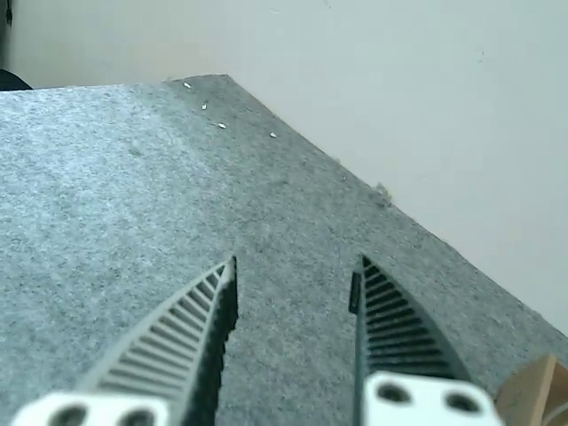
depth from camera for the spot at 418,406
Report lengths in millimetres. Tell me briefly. Around 74 mm.
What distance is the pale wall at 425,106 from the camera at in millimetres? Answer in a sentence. I'd say 483 mm.
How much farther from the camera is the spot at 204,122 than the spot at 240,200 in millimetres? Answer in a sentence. The gap is 96 mm.
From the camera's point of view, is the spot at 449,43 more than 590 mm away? no
